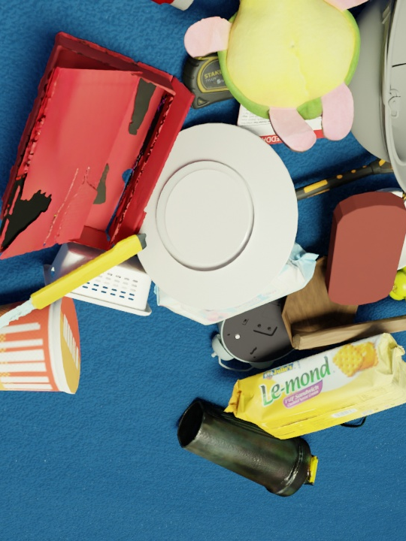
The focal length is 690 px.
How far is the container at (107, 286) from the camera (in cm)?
82.8
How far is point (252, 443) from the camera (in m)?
0.984
